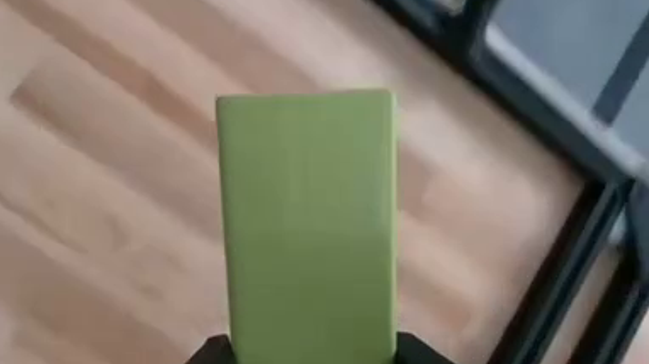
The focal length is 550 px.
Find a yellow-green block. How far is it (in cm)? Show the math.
Location: (308, 249)
Edge pixels: (228, 267), (394, 260)
Span in the image = sqrt((394 - 228)^2 + (267 - 260)^2) = 166 px
Actual span ≈ 2.9 cm
Distance from the camera = focal length * actual span / span in the image = 550 * 2.9 / 166 = 9.6 cm
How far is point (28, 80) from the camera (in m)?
0.301
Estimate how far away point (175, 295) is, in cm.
31.9
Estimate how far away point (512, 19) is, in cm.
137.4
